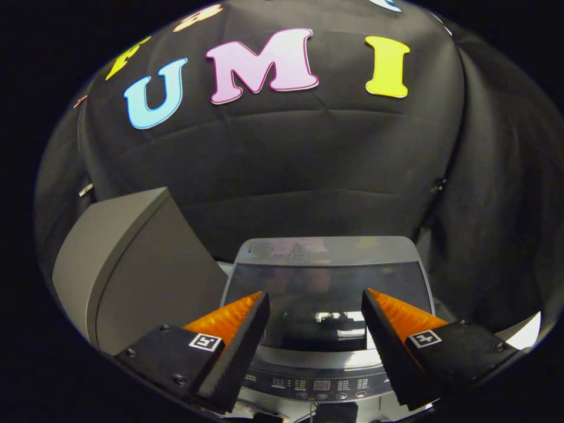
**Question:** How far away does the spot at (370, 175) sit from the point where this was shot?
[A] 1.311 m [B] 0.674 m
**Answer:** B

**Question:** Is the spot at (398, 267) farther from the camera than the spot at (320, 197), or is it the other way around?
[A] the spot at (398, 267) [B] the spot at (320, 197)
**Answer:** B

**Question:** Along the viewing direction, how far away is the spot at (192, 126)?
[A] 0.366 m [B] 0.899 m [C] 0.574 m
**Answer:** C

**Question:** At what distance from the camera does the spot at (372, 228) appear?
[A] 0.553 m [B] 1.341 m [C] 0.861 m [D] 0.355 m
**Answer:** C

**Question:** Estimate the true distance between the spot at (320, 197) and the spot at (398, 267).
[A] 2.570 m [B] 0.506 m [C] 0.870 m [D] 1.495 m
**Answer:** B

